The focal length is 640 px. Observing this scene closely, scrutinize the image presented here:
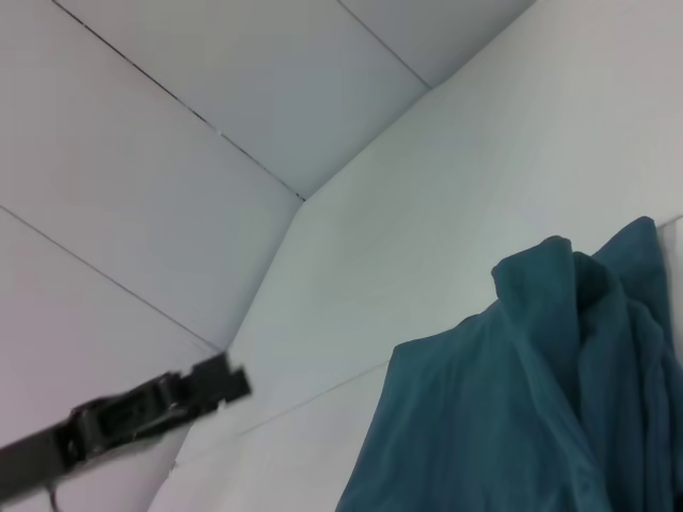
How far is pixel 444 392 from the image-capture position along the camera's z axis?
0.448 metres

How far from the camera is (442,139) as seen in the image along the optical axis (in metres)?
0.862

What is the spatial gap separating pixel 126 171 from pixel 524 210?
793 mm

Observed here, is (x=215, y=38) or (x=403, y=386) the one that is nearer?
(x=403, y=386)

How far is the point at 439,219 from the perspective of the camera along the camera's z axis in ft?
2.307

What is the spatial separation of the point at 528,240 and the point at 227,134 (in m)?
0.865

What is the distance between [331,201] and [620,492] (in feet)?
3.000

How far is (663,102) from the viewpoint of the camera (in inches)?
19.41

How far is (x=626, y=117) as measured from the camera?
52.2cm

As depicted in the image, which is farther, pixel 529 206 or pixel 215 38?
pixel 215 38

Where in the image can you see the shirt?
(502, 428)

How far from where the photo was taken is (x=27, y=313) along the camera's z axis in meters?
0.957

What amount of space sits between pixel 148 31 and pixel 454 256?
0.795 metres

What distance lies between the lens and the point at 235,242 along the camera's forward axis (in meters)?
1.212

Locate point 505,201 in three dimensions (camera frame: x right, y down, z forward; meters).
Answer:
(0.146, -0.054, 0.602)

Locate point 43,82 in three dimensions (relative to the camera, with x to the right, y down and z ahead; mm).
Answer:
(-512, -296, 1098)

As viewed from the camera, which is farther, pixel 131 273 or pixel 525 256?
pixel 131 273

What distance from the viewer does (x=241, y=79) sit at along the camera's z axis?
115.7 centimetres
